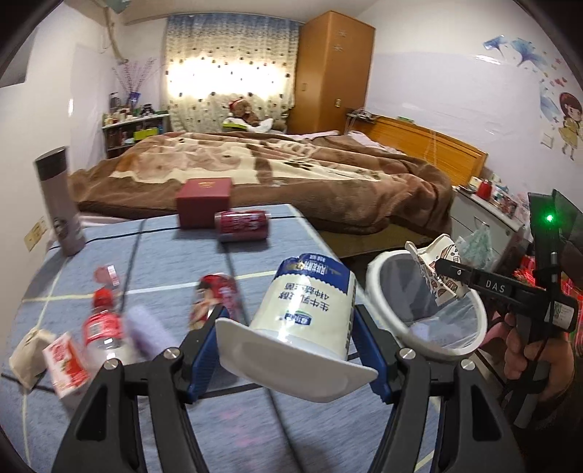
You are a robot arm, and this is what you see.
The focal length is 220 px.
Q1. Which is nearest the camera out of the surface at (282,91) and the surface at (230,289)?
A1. surface at (230,289)

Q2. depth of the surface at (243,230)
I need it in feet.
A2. 1.1

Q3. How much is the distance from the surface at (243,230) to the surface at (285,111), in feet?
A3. 8.3

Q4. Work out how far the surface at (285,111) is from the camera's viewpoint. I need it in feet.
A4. 7.5

